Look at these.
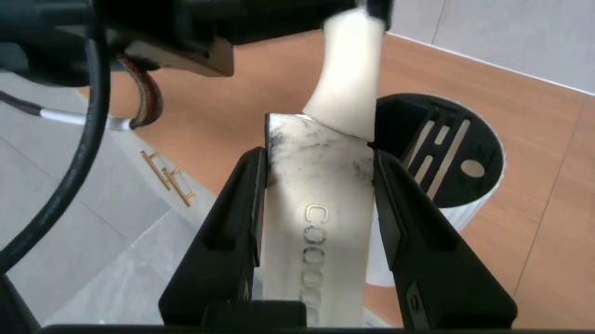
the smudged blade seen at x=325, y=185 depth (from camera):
134 mm
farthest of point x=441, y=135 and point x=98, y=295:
Point x=98, y=295
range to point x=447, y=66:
705 mm
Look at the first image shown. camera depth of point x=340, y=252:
130 mm
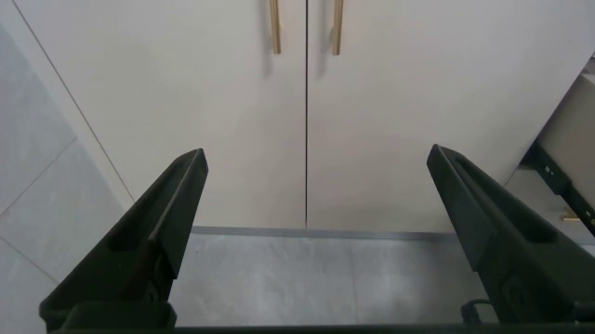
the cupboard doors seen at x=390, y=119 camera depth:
522 mm
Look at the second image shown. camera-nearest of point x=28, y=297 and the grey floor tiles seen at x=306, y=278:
Point x=28, y=297
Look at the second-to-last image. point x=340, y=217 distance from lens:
131 mm
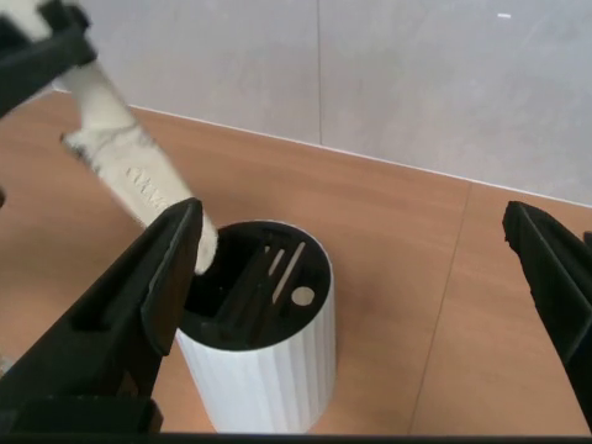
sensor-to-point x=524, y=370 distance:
479 mm
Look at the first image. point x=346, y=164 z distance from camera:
136 mm
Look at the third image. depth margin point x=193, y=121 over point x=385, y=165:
204 mm
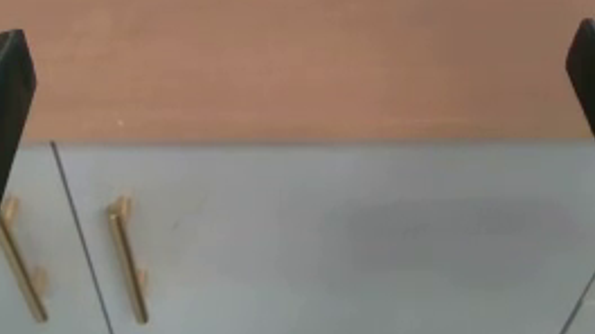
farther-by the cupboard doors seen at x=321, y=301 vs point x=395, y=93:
185 mm
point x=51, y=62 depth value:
467 mm
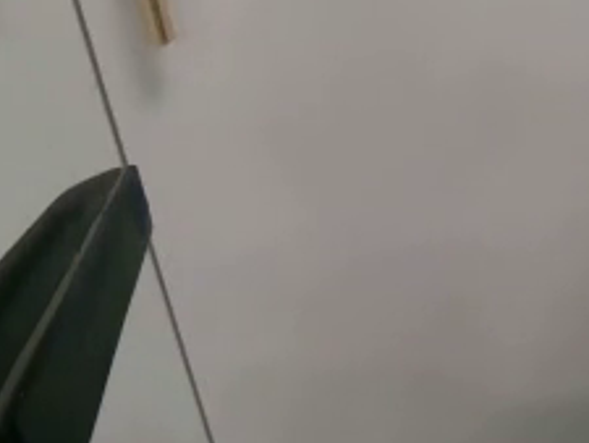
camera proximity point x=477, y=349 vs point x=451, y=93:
Point x=451, y=93
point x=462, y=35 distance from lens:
341 mm
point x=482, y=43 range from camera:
342 mm
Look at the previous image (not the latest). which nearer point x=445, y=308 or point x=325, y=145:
Point x=325, y=145
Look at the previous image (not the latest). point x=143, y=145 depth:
461 mm
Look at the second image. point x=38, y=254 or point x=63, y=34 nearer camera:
Point x=63, y=34
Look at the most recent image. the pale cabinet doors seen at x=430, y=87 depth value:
361 mm
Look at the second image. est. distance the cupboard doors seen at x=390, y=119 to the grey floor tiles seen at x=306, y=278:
496 mm
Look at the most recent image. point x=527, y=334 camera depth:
472 mm
